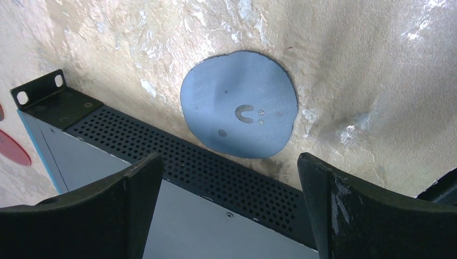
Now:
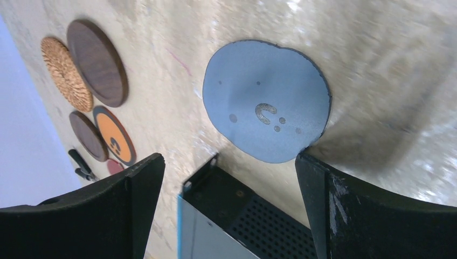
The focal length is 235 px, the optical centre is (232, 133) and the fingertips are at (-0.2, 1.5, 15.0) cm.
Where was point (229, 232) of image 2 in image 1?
[68, 132]
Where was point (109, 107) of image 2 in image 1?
out of view
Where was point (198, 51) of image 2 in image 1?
out of view
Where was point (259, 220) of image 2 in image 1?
[104, 122]
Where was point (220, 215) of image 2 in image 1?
[62, 120]
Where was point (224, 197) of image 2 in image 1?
[69, 108]
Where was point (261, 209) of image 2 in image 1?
[108, 115]
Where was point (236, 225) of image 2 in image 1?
[78, 127]
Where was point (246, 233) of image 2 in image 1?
[87, 132]
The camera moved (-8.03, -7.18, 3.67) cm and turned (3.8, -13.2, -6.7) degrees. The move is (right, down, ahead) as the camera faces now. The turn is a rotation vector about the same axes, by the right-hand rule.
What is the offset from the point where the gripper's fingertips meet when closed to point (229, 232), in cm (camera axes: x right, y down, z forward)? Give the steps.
Match in image 1: (68, 132)
Lens distortion: small
Without the rotation = (68, 132) rotated by (-3.8, 13.2, 6.7) degrees = (139, 133)
Shift in y = 133 - 232 = -99 px
Pixels from centre = 133 - 133 = 0 px
Depth = (focal length × move down - pixels from centre × move ahead) / shift = (235 × (-7.18) - 0 × 3.67) / (-99) = (-1687.3 - 0) / (-99) = -1687.3 / (-99) = 17.0 cm
Right of the camera = (x - centre x) × depth / focal length = (229 - 232) × 17.0 / 235 = -0.2 cm
Down from the camera = (y - centre y) × depth / focal length = (232 - 133) × 17.0 / 235 = 7.2 cm
Offset = (right, down, depth) - fingertips = (-0.2, 7.2, 17.0) - (-0.2, 1.5, 15.0) = (0.0, 5.7, 2.0) cm
Would the fingertips close on that exact spot? no
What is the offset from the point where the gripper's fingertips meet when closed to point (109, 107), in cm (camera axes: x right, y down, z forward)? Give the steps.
Match in image 1: out of view, so can't triangulate
Depth by eye ≈ 28.2 cm
Right of the camera ≈ -15.0 cm
Down from the camera ≈ -3.2 cm
Offset = (right, down, depth) - fingertips = (-15.0, -3.2, 28.2) - (-0.2, 1.5, 15.0) = (-14.8, -4.7, 13.2) cm
Would the fingertips close on that exact spot? no
